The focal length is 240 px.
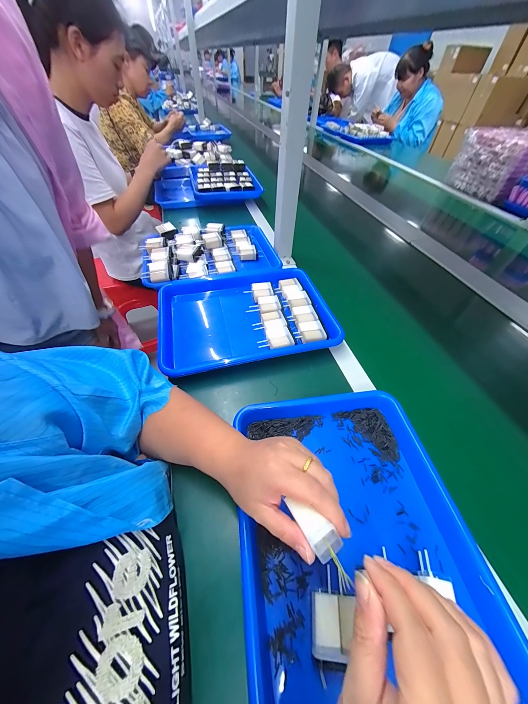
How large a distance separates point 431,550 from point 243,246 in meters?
0.687

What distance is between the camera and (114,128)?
1.371m

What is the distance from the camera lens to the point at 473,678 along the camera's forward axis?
0.114m

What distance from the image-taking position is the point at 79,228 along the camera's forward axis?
0.467 metres

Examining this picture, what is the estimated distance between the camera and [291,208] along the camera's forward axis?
59.4cm

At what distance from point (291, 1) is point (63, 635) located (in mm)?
759

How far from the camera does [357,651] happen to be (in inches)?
5.23

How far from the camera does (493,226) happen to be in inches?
39.31

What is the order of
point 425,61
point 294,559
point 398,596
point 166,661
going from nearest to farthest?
point 398,596, point 166,661, point 294,559, point 425,61

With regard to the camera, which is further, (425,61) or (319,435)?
(425,61)

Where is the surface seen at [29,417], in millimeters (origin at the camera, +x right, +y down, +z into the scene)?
(-169, 47, 175)

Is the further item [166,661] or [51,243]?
[51,243]

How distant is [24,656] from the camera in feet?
0.477

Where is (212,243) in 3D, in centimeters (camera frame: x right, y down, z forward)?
(-13.6, -28.6, 64.3)

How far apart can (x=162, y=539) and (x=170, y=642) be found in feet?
0.226

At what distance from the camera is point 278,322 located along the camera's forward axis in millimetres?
471

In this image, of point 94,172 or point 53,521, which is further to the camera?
point 94,172

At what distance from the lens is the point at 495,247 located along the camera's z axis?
40.71 inches

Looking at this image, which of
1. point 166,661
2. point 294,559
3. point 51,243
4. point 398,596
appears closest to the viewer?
point 398,596

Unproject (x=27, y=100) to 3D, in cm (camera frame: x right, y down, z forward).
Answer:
(-29.7, -31.7, 30.7)

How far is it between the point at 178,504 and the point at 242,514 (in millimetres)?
80

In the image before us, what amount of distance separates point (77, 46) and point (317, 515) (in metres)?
1.170

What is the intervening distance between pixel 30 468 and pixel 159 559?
0.442 feet
